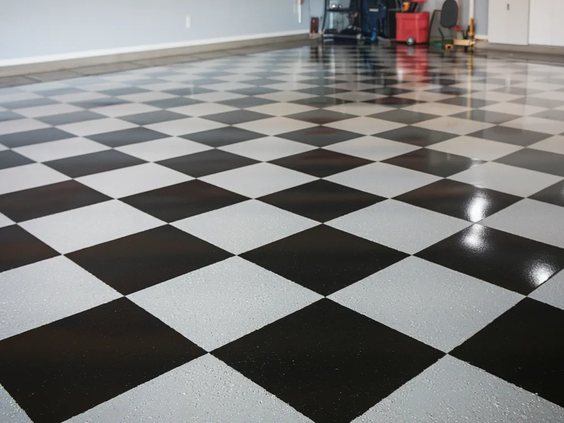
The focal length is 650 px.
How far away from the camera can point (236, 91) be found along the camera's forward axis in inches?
212

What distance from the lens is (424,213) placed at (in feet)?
7.92

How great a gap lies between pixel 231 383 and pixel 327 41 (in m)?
8.49

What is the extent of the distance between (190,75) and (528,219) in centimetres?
467

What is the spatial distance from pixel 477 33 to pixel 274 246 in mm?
7192

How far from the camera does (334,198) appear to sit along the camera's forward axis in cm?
262

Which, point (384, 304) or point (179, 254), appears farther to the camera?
point (179, 254)

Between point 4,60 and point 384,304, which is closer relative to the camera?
point 384,304

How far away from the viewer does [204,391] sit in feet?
4.62

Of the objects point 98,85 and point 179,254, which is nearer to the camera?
point 179,254

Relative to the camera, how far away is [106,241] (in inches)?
89.4

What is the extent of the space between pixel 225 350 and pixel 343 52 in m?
7.01

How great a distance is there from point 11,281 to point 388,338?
1.15 metres

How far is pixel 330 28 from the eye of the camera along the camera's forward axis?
9.97 m

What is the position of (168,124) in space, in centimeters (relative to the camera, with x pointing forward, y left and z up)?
(415, 71, 55)

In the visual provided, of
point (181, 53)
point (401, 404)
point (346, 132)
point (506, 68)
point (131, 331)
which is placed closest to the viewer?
point (401, 404)

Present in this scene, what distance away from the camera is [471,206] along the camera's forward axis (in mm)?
2469

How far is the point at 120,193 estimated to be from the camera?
9.15ft

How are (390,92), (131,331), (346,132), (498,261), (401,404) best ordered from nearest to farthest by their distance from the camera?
(401,404)
(131,331)
(498,261)
(346,132)
(390,92)

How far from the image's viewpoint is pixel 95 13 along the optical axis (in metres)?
7.34

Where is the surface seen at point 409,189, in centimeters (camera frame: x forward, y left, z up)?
(269, -53, 9)

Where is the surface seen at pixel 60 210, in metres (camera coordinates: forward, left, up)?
(2.60, 0.87, 0.00)

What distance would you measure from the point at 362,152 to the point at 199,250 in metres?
1.43
